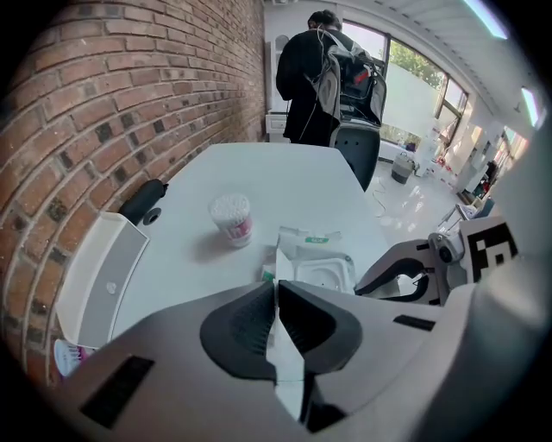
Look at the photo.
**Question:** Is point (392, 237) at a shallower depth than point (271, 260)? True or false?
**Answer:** false

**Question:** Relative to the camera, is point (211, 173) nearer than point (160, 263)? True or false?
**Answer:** false

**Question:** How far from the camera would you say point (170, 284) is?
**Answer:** about 16.2 cm

